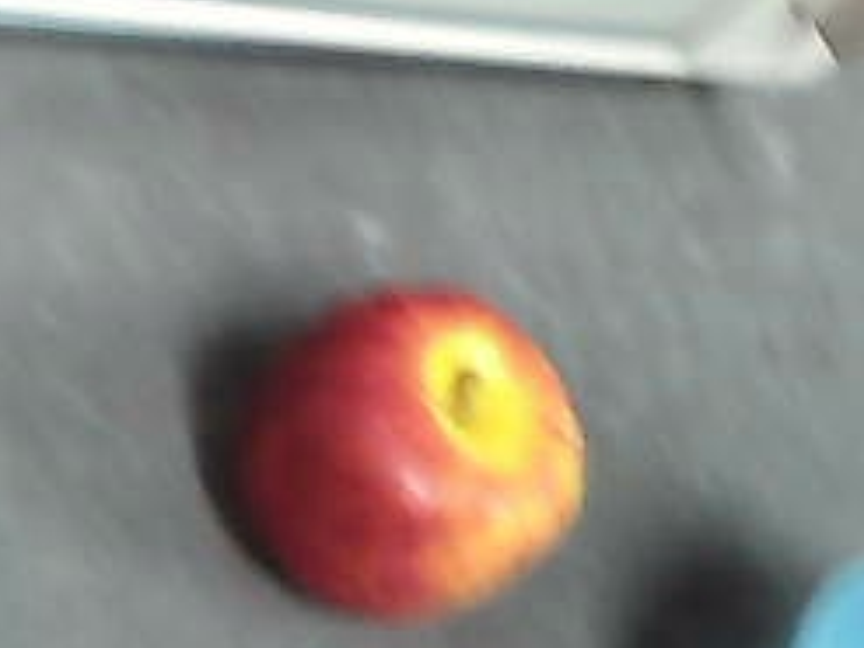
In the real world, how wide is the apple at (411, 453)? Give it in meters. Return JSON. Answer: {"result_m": 0.078}
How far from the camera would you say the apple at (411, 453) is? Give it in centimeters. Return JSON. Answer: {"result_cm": 33.7}
